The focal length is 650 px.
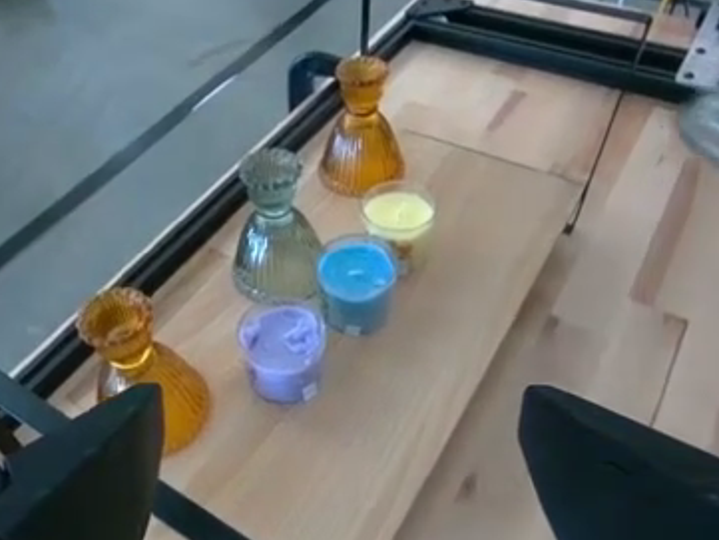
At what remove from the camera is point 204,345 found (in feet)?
1.356

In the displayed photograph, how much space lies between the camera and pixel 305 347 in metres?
0.371

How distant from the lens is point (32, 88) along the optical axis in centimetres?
228.8

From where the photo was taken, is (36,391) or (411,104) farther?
(411,104)

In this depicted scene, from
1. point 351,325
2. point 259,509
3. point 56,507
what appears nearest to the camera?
point 56,507

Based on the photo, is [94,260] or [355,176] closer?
[355,176]

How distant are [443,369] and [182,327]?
173 mm

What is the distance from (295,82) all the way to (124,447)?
0.657 metres

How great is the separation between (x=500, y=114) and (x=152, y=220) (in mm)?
1348

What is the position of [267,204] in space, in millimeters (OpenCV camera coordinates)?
(-58, -41, 401)

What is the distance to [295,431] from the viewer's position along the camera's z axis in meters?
0.372

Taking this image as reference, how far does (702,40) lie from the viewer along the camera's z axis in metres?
0.711

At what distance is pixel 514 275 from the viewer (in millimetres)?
458

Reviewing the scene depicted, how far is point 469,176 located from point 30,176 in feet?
5.977

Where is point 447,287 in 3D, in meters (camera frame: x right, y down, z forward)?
(0.058, 0.013, 0.448)

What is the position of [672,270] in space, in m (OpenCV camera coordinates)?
(0.238, 0.001, 0.524)

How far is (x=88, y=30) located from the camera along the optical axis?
8.417 feet

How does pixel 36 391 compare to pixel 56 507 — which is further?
pixel 36 391

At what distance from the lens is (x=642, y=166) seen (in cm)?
61.1

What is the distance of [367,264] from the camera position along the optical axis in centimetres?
41.4

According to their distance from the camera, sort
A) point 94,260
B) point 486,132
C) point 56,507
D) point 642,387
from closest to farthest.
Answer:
point 56,507
point 642,387
point 486,132
point 94,260

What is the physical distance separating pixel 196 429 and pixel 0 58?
2624 millimetres

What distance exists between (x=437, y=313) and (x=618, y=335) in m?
0.143
